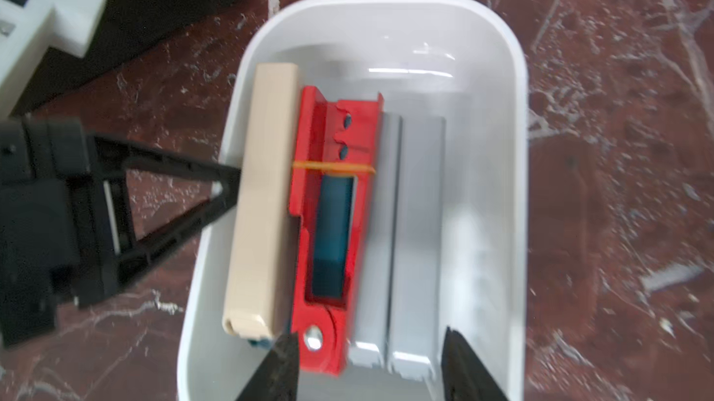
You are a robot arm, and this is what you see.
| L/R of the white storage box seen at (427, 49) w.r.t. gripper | Right |
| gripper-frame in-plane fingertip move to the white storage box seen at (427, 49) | 3.8 centimetres to the right, 5.2 centimetres up |
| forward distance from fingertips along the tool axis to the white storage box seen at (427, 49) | 17.2 centimetres |
